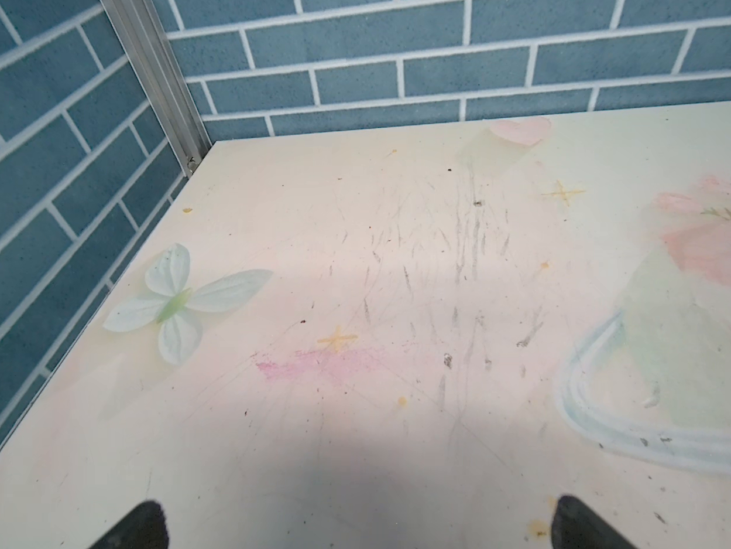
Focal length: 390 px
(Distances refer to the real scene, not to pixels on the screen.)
> Find the distance between the spot at pixel x=494, y=195 and the spot at pixel x=119, y=300. No need to be exact. Don't use digits.
Twenty-nine centimetres
> Distance from the spot at pixel x=83, y=151 to the spot at pixel x=176, y=310? No need to be exact. Don't use digits.
Nineteen centimetres
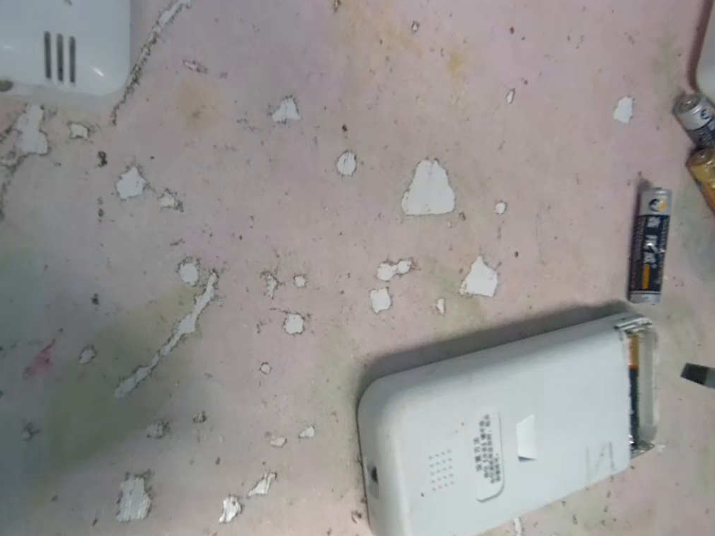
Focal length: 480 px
> Find the distance between the spot at pixel x=93, y=356 and the spot at pixel x=712, y=505. No need to be exact. Don't use digits.
Twenty-nine centimetres
> Distance from the spot at pixel x=696, y=77 to the spot at pixel x=596, y=356? No need to be exact. Don't use digits.
Thirteen centimetres
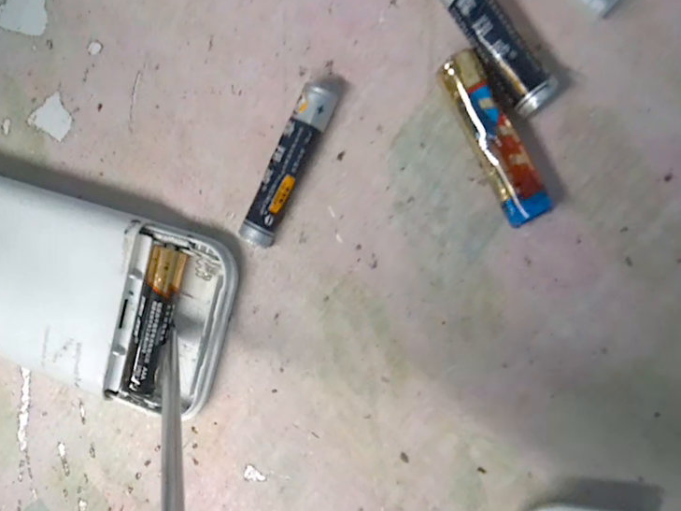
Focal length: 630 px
> Find the distance between the spot at pixel x=491, y=310 and the spot at pixel x=169, y=290. No need to be exact. Don't use digits.
Nine centimetres
> Distance from the spot at pixel x=194, y=102 to the spot at pixel x=332, y=393? No need to be exact. Don't use digits.
Nine centimetres
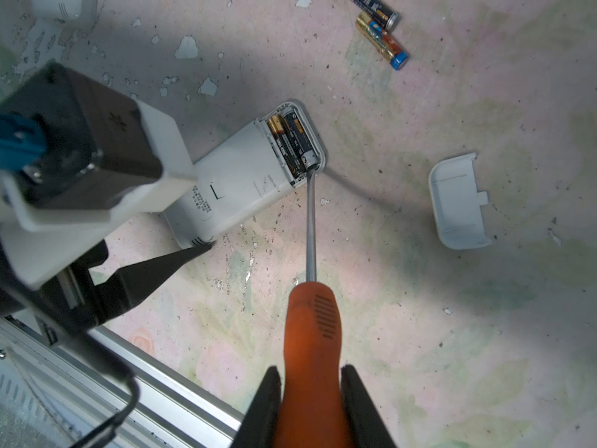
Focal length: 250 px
> Find the distance between the spot at pixel x=334, y=177 and the spot at pixel x=393, y=324. No need to be exact. Don't use digits.
Eleven centimetres
> Distance from the spot at pixel x=105, y=209 to the spot at pixel x=488, y=270? No need to be exact. Don't use digits.
Twenty-two centimetres
